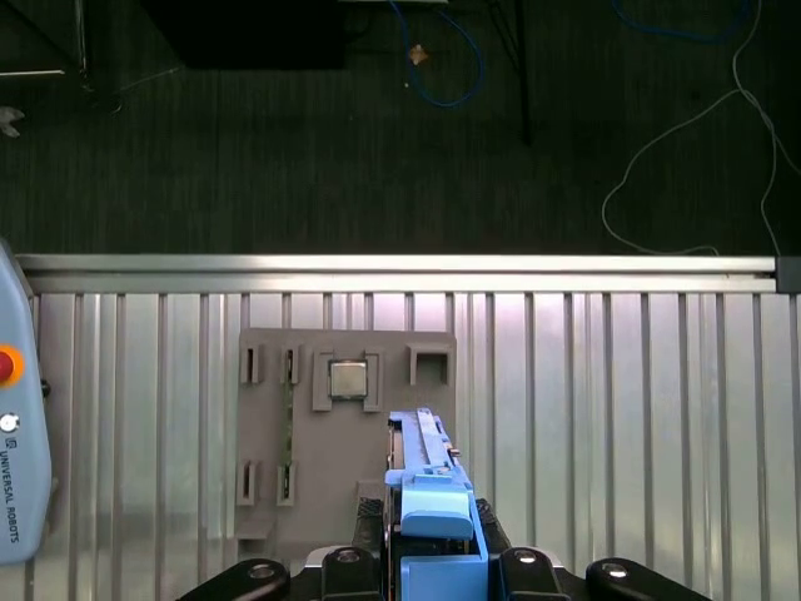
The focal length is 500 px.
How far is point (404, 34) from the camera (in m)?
1.327
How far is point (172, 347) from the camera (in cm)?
47.0
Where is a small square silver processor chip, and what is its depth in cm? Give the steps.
Pixel: (346, 374)
Opposite edges: (329, 380), (366, 380)
Size in the image = 366 − 329 = 37 px
Real size ≈ 3.3 cm
Depth = focal length × real size ÷ size in the image = 500 × 3.3 ÷ 37 = 44.6 cm
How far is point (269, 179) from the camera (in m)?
1.297
